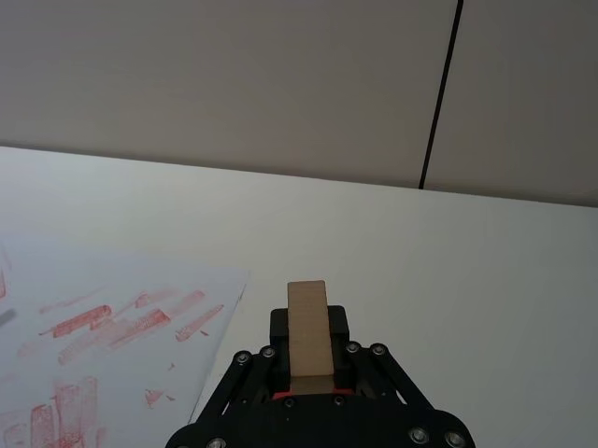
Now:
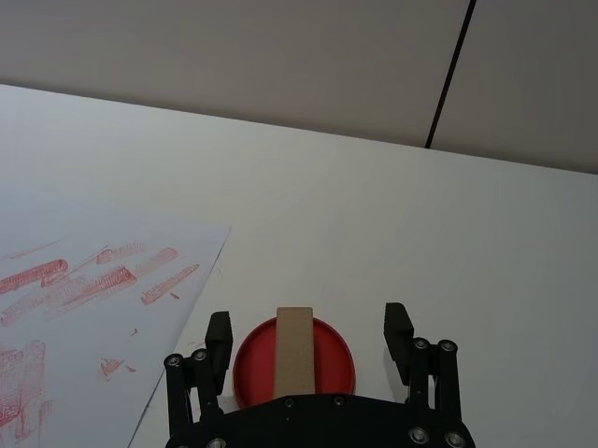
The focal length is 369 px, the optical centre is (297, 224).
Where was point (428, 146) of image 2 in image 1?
[421, 186]
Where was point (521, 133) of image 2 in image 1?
[504, 172]
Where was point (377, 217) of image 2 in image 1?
[377, 254]
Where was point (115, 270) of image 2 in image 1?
[152, 312]
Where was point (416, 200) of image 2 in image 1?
[412, 237]
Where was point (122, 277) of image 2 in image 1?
[158, 319]
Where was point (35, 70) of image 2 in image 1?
[75, 138]
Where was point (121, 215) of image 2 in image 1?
[154, 263]
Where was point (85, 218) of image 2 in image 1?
[123, 268]
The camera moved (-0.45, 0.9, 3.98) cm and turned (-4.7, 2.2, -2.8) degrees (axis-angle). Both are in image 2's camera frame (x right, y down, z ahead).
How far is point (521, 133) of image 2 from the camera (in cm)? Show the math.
In image 1: (504, 172)
Lens distortion: small
Without the rotation = (504, 172) rotated by (4.7, -2.2, 2.8) degrees = (491, 152)
Shift in x = 491 - 521 = -30 px
Pixels from centre = 491 - 297 = 194 px
Depth = (focal length × move right - pixels from centre × move ahead) / shift = (369 × (-0.45) - 194 × 3.98) / (-30) = (-166.05 - 772.12) / (-30) = -938.17 / (-30) = 31.3 cm
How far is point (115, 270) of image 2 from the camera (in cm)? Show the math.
In image 1: (152, 312)
Lens distortion: small
Without the rotation = (152, 312) rotated by (4.7, -2.2, 2.8) degrees = (134, 274)
Shift in x = 134 - 115 = 19 px
Pixels from centre = 134 - 297 = -163 px
Depth = (focal length × move right - pixels from centre × move ahead) / shift = (369 × (-0.45) - (-163) × 3.98) / 19 = (-166.05 - (-648.74)) / 19 = 482.69 / 19 = 25.4 cm
